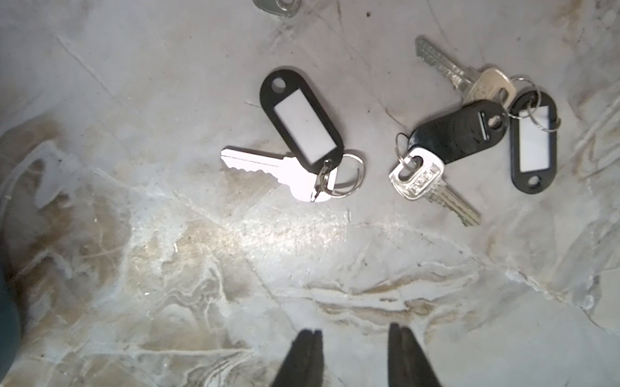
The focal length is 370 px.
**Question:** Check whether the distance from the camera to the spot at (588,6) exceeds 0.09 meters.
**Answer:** yes

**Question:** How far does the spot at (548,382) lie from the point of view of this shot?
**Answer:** Relative to the camera, the spot at (548,382) sits at a depth of 0.215 meters.

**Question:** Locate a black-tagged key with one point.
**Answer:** (302,122)

